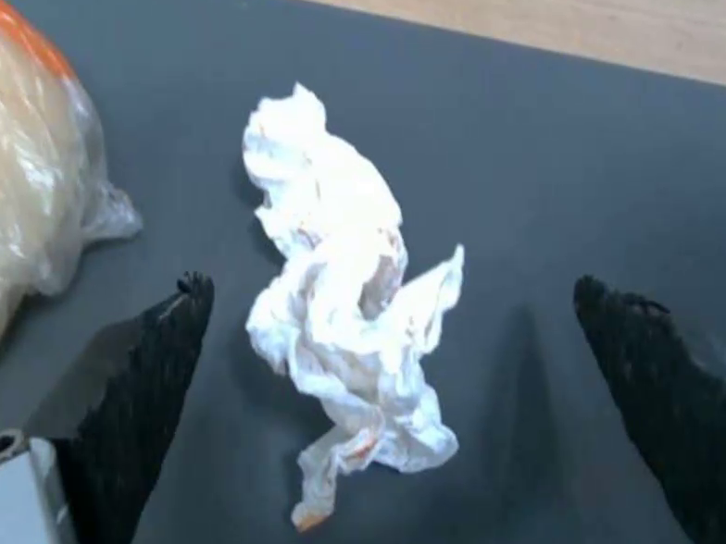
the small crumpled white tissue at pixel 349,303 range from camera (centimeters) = 9
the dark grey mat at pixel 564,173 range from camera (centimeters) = 17
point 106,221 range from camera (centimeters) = 13
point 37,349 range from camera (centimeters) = 12
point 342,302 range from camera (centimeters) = 9
